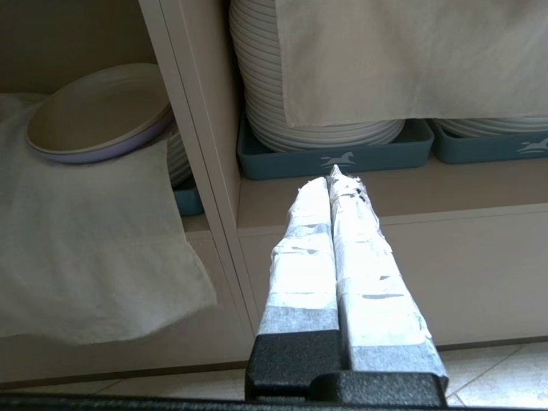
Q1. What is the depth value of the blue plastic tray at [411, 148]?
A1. 0.460 m from the camera.

